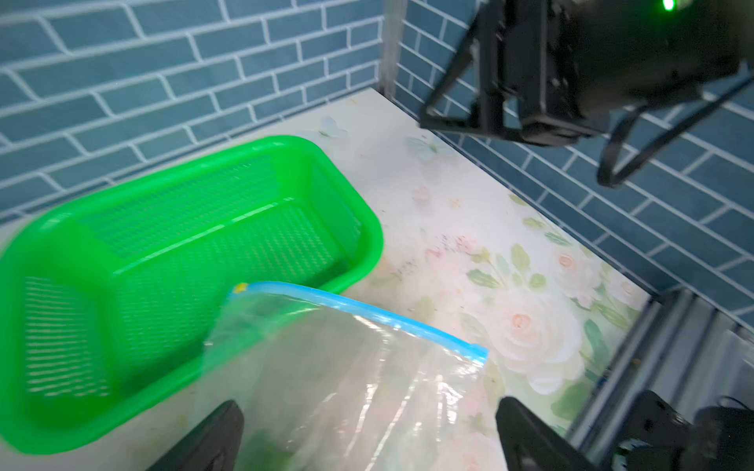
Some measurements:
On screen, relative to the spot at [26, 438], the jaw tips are higher.
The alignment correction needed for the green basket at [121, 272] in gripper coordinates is 13.3 inches left and 3.8 inches down.
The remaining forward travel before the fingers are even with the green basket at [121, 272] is 9.8 inches.
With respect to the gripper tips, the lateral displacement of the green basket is 13.3 inches left.
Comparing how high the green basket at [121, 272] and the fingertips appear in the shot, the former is higher.
